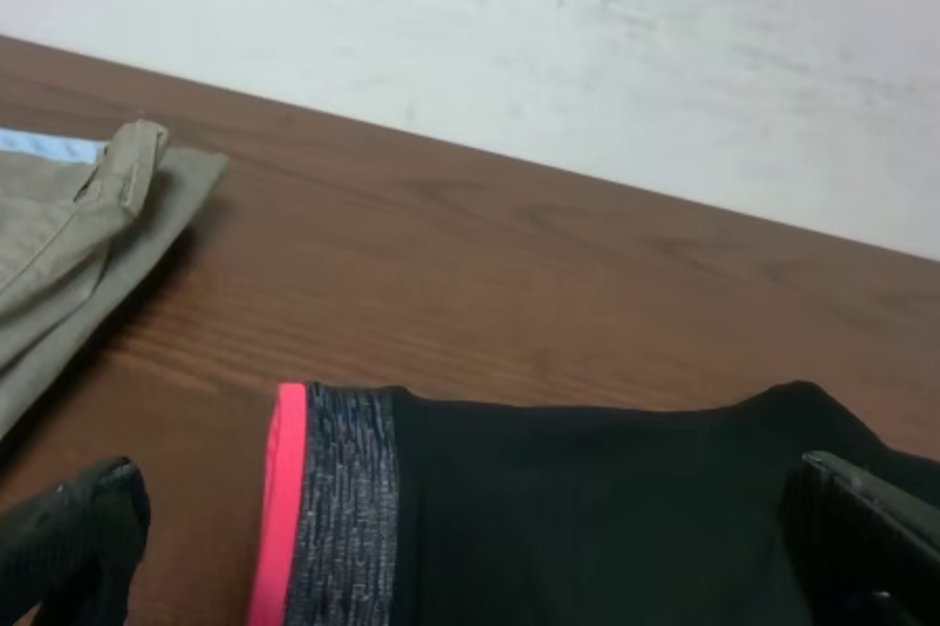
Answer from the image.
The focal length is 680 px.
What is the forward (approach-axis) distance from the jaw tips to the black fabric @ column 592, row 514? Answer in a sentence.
The forward distance from the fingertips along the approach axis to the black fabric @ column 592, row 514 is 13.9 cm.
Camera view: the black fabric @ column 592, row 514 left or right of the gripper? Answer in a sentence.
Relative to the gripper, the black fabric @ column 592, row 514 is on the right.
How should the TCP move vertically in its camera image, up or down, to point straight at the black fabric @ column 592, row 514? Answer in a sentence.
The gripper, to aim squarely at the black fabric @ column 592, row 514, must move in the image down.
